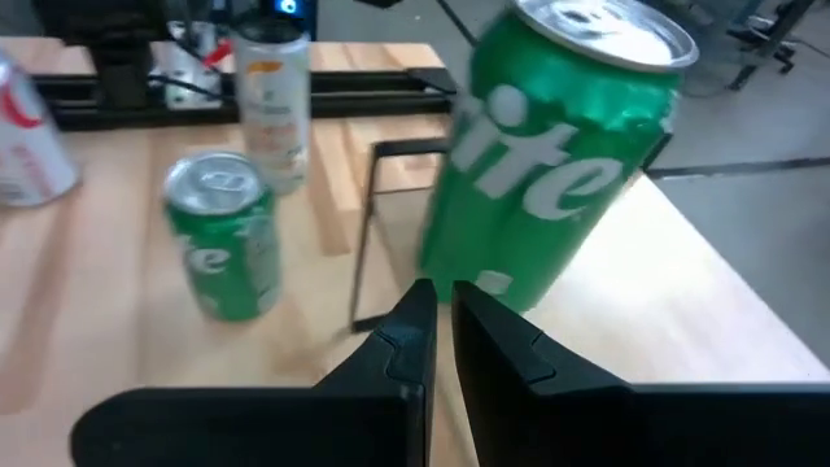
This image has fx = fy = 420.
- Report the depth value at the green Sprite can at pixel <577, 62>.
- Around 11.2 centimeters.
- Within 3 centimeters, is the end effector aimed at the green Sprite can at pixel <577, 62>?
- No.
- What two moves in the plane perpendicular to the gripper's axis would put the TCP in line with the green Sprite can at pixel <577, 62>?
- 3.3 centimeters to the right, then 5.9 centimeters up.
